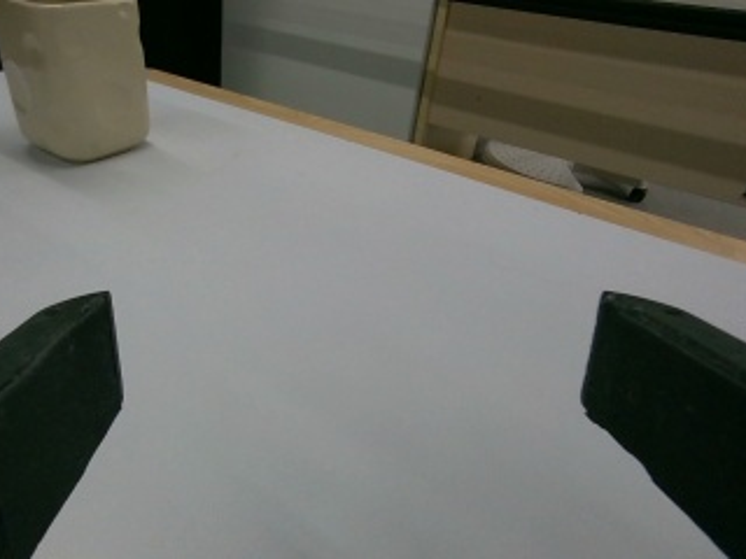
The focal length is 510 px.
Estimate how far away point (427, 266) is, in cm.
29.5
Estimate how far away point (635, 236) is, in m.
0.343
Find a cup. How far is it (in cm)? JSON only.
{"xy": [75, 75], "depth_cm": 34.0}
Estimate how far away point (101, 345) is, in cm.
8.2
